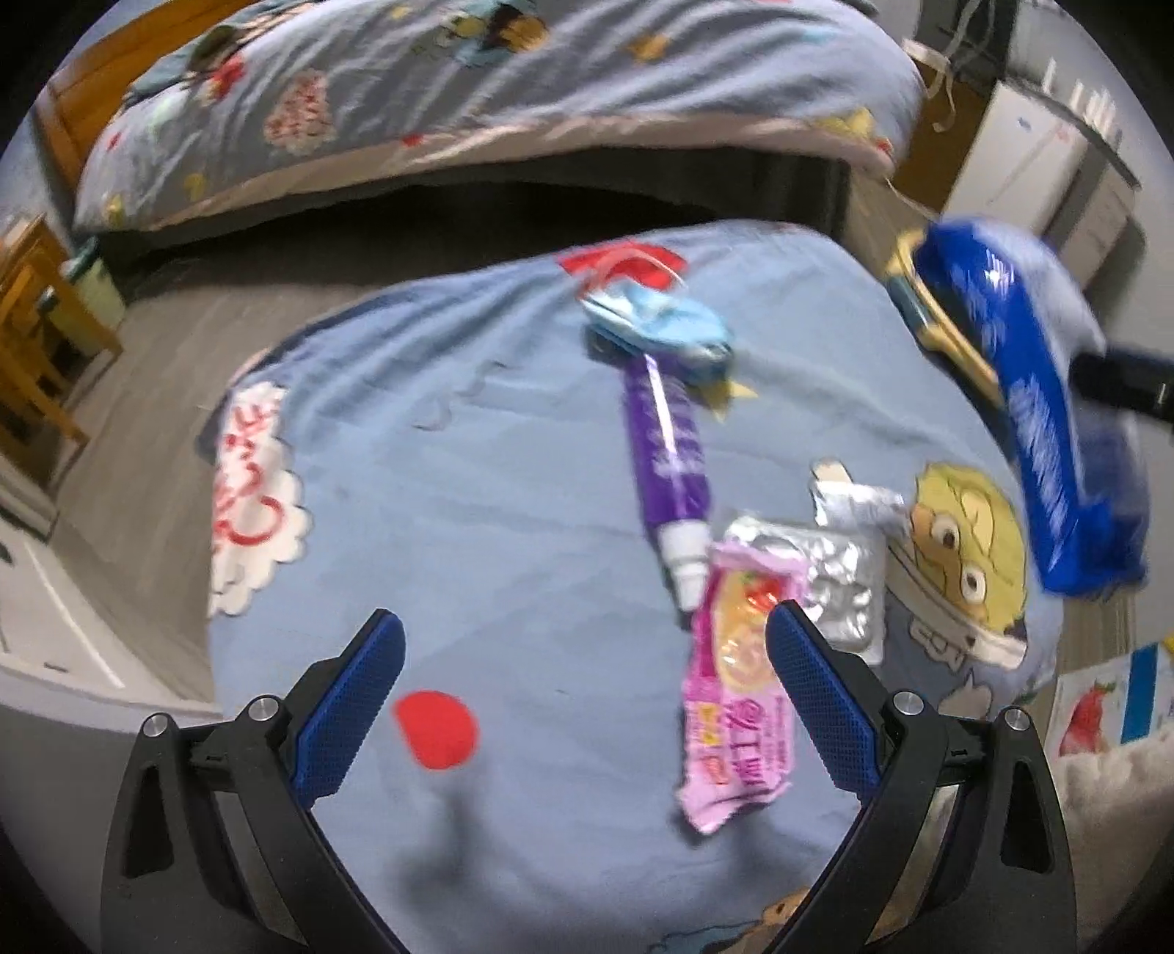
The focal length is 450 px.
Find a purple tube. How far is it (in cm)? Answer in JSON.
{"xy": [666, 445], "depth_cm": 20.2}
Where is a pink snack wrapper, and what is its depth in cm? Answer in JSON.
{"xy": [739, 717], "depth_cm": 15.8}
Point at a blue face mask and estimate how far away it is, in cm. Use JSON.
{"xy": [642, 319], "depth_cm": 23.4}
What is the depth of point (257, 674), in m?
0.164
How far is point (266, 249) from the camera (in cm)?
71.0
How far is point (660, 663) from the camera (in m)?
0.184
